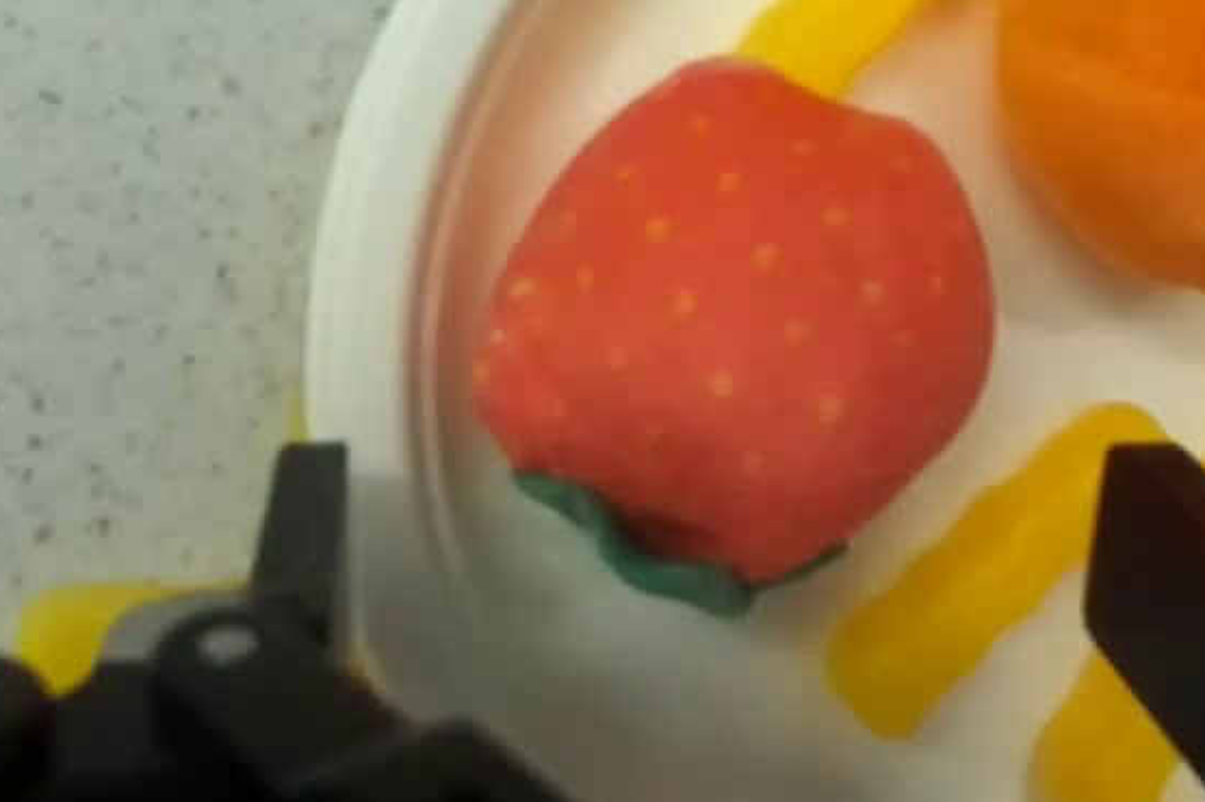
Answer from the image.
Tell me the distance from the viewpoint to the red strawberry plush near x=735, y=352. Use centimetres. About 14.7 cm
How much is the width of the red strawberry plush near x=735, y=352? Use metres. About 0.053 m
